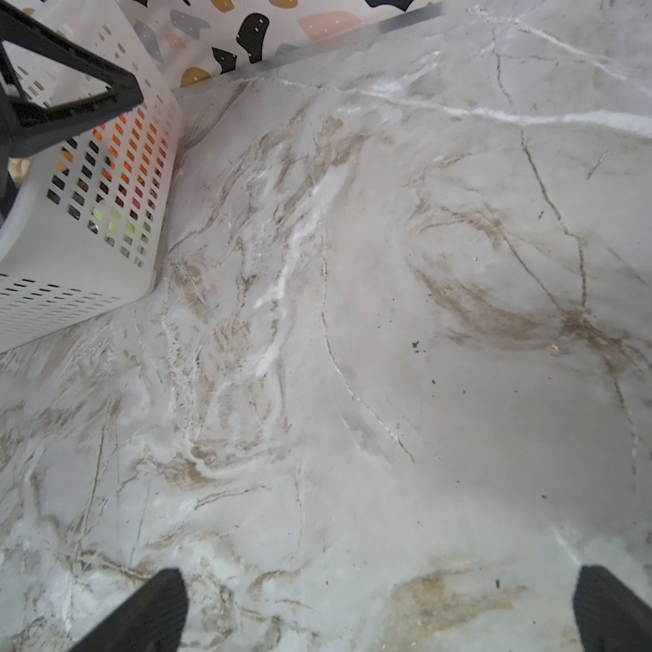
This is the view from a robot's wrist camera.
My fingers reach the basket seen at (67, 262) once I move 20.8 cm left, 1.8 cm up and 21.1 cm forward.
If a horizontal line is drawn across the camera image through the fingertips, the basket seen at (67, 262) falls above it.
